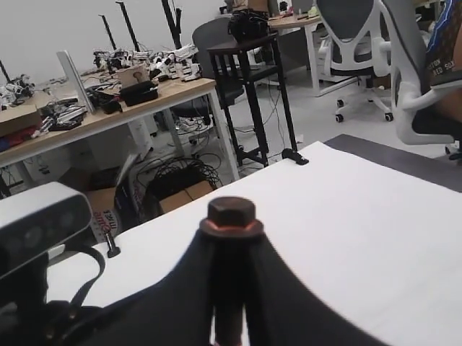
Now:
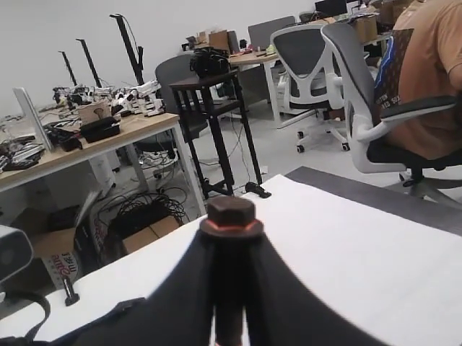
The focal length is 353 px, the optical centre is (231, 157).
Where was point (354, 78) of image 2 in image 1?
[404, 43]
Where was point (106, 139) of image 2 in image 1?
[144, 103]
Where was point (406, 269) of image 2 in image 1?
[450, 242]
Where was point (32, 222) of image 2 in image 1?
[76, 180]
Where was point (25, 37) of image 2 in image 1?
[67, 0]
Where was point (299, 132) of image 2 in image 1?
[339, 101]
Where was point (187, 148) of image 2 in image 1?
[222, 114]
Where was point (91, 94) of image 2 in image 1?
[130, 58]
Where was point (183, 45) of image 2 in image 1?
[221, 8]
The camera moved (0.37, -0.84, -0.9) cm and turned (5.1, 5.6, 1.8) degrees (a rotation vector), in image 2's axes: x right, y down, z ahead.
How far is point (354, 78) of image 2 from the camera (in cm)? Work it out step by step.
Match in image 1: (404, 43)
Lens distortion: small
Corrected for the turn = (404, 43) rotated by (-5.1, -5.6, -1.8) degrees = (357, 76)
Parallax in x = 357 − 354 = 3 px, too small to triangulate
Depth ≈ 151.2 cm
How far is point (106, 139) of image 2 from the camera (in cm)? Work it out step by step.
Match in image 1: (144, 103)
Lens distortion: small
Corrected for the turn = (144, 103) rotated by (-5.1, -5.6, -1.8) degrees = (106, 137)
Parallax in y = 137 − 139 = -2 px, too small to triangulate
Depth ≈ 166.3 cm
